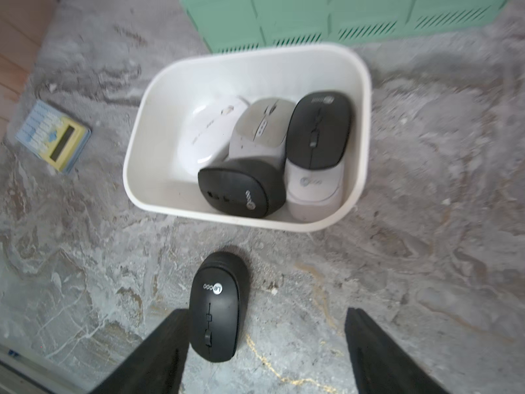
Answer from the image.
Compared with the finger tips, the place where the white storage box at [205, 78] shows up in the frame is higher.
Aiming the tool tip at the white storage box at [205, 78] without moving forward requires 8.1 centimetres to the left and 8.5 centimetres up.
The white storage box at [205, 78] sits 27.2 centimetres from the camera.
